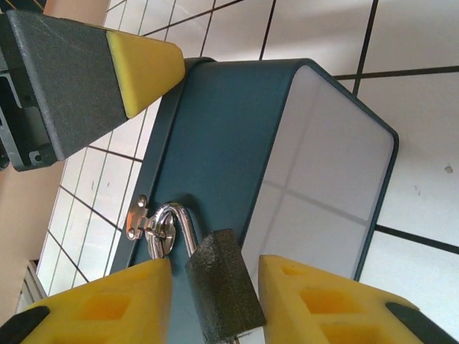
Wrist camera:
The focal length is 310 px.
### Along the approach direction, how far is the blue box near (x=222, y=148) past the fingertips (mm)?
The blue box near (x=222, y=148): 43 millimeters.

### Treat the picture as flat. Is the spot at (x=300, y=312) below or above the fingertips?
The spot at (x=300, y=312) appears below the fingertips in the picture.

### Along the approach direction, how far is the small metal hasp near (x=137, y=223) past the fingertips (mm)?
The small metal hasp near (x=137, y=223): 51 millimeters.

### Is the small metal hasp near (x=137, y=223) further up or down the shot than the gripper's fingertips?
The small metal hasp near (x=137, y=223) is further up in the shot.

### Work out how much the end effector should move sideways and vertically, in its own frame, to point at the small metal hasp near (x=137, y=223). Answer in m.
Go 0.035 meters to the left and 0.021 meters down.

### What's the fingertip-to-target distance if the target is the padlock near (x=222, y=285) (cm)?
Around 0.6 centimeters to the padlock near (x=222, y=285).

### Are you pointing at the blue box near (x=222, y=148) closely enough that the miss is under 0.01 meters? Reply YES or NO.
NO

